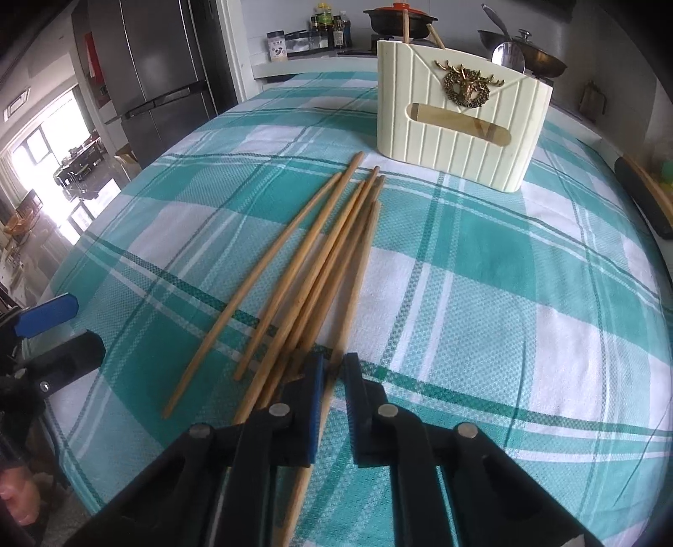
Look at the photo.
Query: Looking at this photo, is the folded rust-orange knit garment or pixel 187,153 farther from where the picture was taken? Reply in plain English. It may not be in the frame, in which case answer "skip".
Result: skip
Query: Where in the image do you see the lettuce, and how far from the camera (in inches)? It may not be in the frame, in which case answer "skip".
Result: skip
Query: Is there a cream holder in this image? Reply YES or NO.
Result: YES
